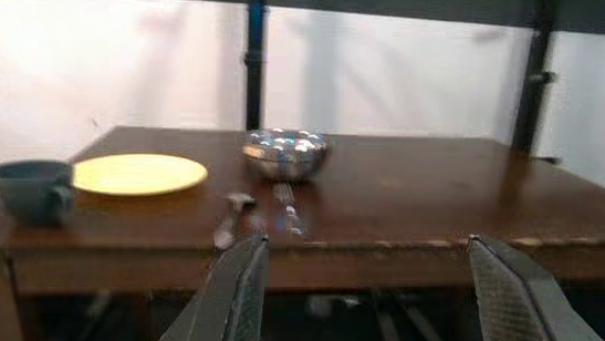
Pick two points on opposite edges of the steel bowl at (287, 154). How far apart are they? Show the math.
Real size ≈ 13.3 cm
Edges: (243, 151), (325, 158)
Apparent size = √((325 - 243)² + (158 - 151)²) = 82 px
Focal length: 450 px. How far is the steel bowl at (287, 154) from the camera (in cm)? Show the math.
Depth = focal length · real size / apparent size = 450 · 13.3 / 82 = 73.0 cm
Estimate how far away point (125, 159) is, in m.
0.705
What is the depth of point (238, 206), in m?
0.596
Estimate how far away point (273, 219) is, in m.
0.576
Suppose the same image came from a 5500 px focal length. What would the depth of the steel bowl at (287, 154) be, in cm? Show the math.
Depth = focal length · real size / apparent size = 5500 · 13.3 / 82 = 892.1 cm
